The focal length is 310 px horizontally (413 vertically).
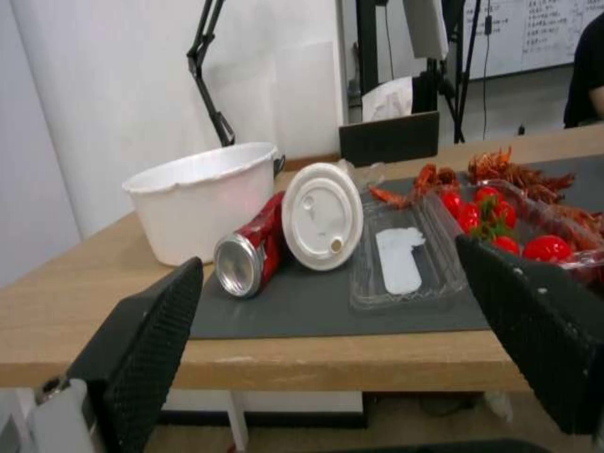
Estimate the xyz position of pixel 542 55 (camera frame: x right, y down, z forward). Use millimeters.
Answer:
(1807, -1018, 2288)

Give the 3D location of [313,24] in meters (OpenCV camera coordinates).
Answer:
(0.031, -0.400, 0.776)

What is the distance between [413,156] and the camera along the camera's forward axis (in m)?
0.727

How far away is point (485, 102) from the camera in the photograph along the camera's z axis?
256.5 cm

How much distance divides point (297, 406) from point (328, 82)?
92.6 cm

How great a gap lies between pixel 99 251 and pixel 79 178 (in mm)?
627

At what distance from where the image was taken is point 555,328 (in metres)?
0.074

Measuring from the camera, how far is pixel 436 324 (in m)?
0.253

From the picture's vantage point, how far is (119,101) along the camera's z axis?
3.012 feet

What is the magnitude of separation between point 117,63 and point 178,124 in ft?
0.709

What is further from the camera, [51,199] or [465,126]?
[465,126]

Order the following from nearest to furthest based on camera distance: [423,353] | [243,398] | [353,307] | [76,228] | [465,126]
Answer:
[423,353] < [353,307] < [76,228] < [243,398] < [465,126]

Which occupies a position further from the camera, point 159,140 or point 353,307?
point 159,140

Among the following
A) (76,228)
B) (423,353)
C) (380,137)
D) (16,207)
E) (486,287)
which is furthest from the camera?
(76,228)

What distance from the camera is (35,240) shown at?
0.896 m

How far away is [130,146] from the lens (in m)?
0.953

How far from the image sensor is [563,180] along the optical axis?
405mm

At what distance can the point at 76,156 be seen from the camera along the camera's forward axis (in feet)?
3.259

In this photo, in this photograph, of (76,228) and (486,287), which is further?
(76,228)

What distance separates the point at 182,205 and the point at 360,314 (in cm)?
23.6

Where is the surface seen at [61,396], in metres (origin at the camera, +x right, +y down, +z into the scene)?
(-0.048, 0.024, 0.062)

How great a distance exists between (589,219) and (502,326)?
297 mm

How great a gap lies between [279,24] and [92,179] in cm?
71.6
